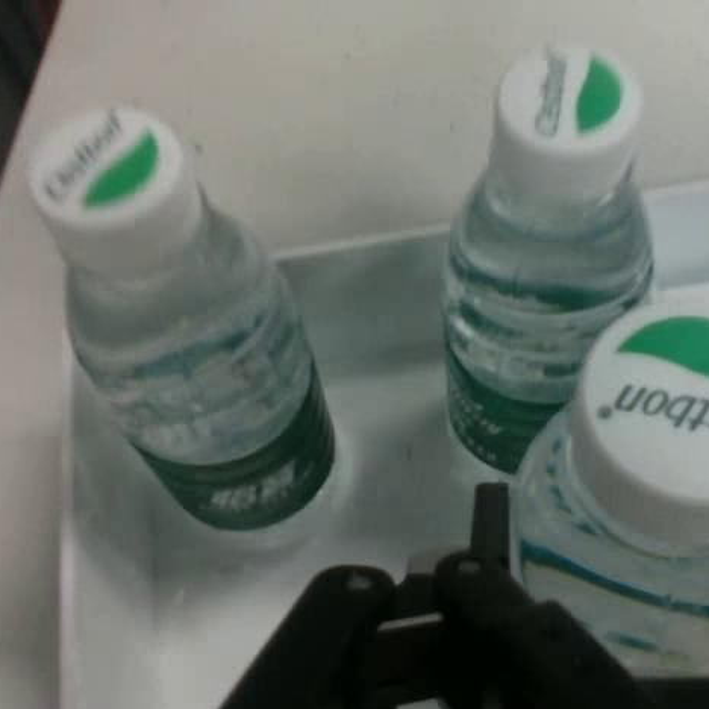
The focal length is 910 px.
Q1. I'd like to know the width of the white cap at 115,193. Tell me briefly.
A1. roughly 1.2 inches

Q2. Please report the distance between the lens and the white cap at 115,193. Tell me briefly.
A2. Roughly 7.4 inches.

